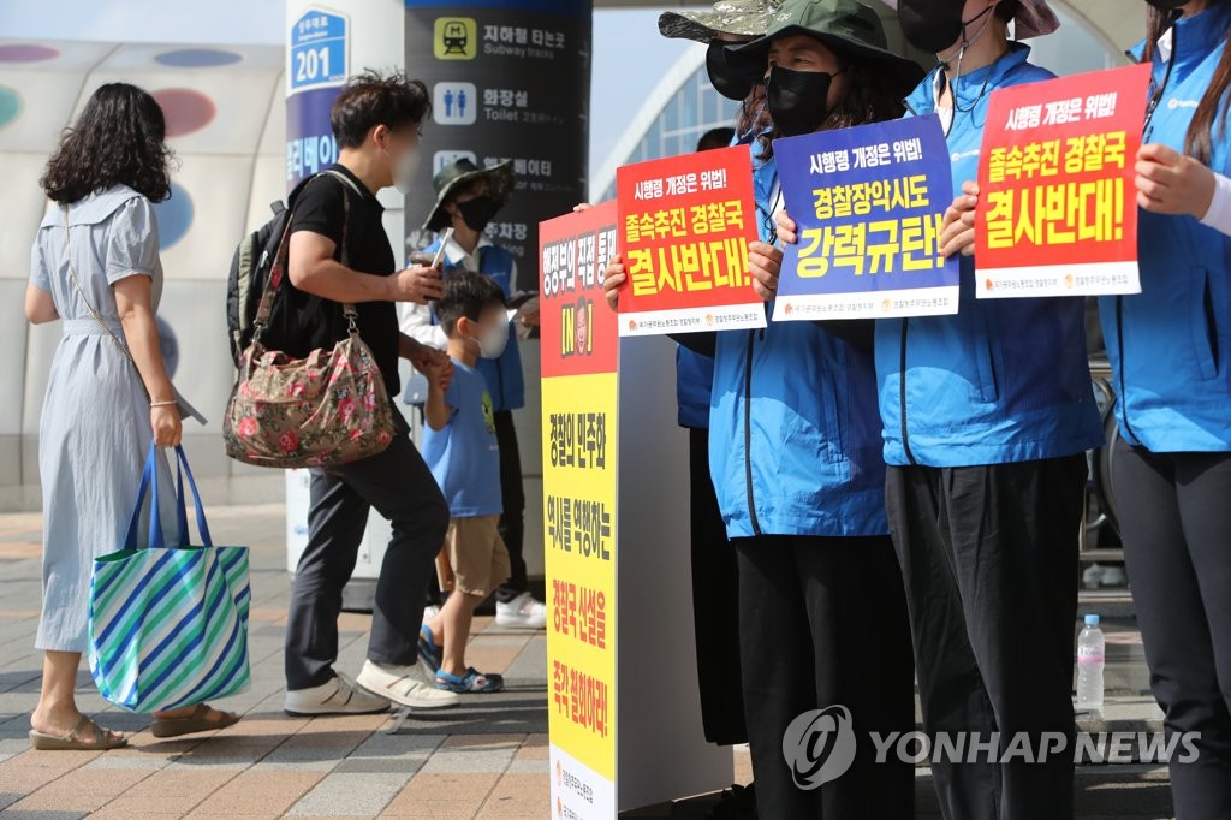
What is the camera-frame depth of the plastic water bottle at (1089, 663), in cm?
494.9
